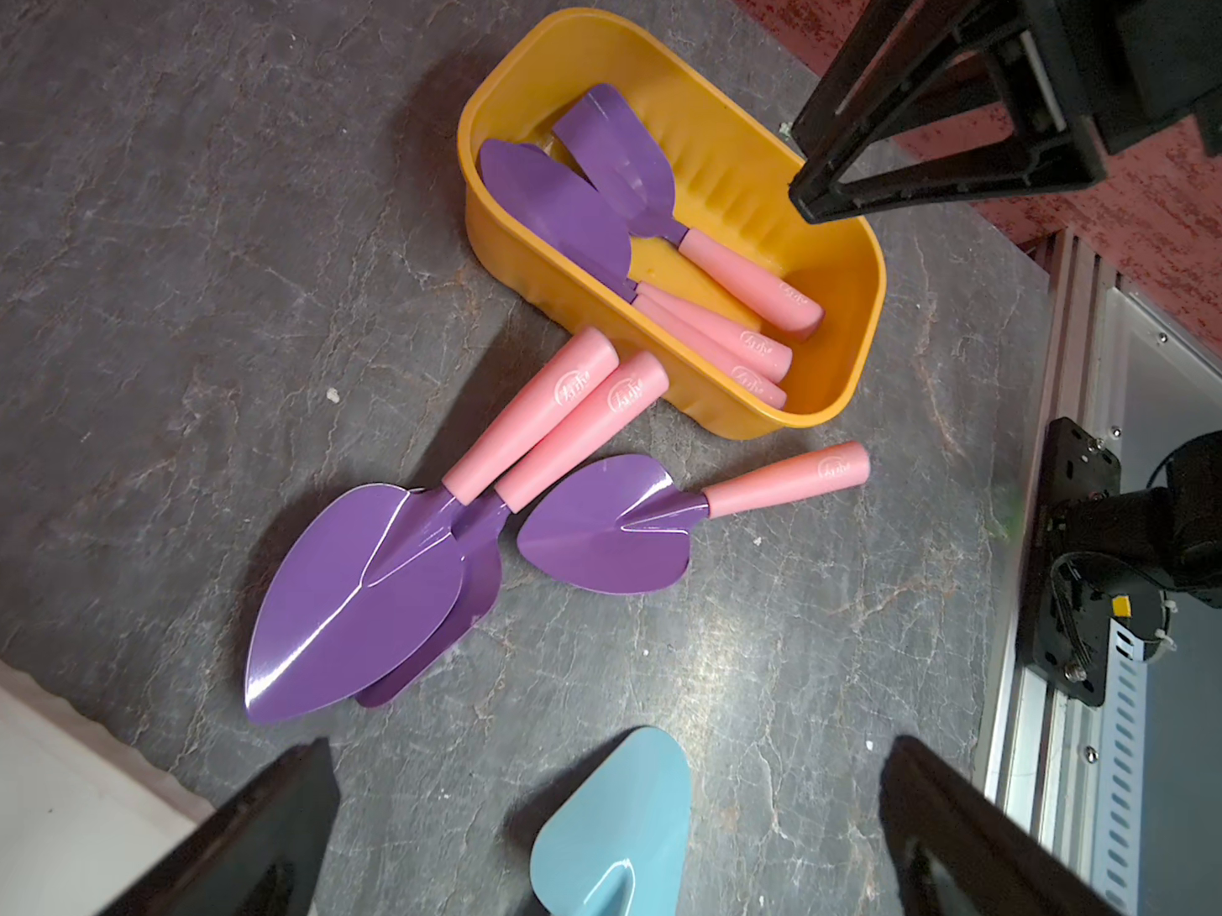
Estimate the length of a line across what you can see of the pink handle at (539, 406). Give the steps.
Real size ~ 10.1 cm
Edges: (452, 494), (607, 339)
Size in the image = sqrt((607 - 452)**2 + (494 - 339)**2) = 219 px
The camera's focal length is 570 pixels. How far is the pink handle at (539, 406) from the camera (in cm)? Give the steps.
Distance from the camera = focal length * real size / size in the image = 570 * 10.1 / 219 = 26.3 cm
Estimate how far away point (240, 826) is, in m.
0.074
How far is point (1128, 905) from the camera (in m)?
0.357
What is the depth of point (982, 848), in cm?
7.0
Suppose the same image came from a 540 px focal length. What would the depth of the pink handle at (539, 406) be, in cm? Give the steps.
Distance from the camera = focal length * real size / size in the image = 540 * 10.1 / 219 = 24.9 cm
